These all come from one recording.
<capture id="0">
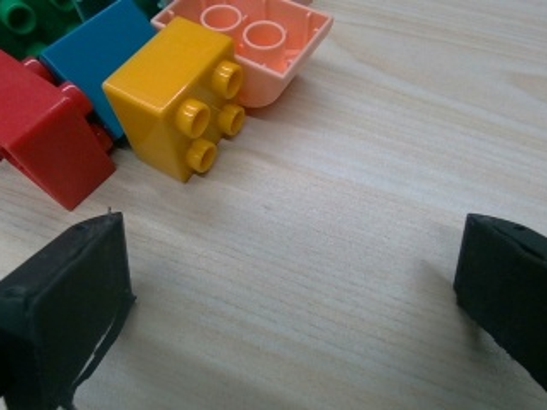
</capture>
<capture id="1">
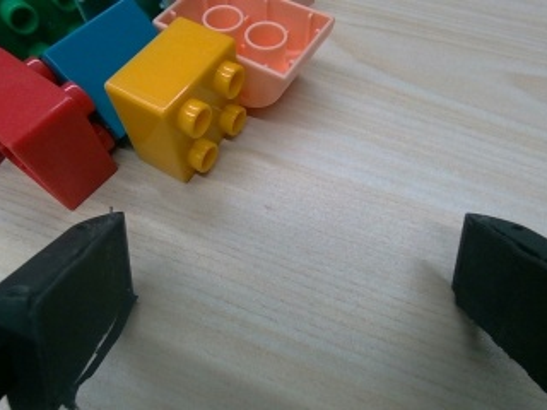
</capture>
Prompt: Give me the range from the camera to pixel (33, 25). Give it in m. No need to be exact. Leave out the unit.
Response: 0.12

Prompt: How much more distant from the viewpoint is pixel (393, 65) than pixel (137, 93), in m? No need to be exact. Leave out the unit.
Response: 0.05

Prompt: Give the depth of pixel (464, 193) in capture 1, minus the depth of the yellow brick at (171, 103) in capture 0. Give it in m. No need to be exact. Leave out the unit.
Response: 0.03

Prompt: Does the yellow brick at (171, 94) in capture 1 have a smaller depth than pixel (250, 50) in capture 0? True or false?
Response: true

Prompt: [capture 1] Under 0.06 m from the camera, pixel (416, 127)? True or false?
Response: false

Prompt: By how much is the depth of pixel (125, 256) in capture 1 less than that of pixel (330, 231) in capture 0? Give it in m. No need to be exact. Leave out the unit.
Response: 0.03

